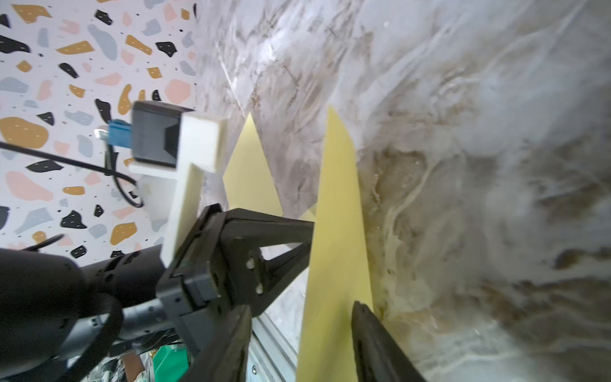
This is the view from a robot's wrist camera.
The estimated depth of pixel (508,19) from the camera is 0.094 metres.
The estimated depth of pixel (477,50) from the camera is 0.102 metres.
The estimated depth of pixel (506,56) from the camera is 0.095 metres.
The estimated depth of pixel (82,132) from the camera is 0.471 metres.
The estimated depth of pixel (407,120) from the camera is 0.129 metres.
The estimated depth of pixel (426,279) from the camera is 0.124 metres.
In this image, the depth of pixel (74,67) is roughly 0.449 metres.
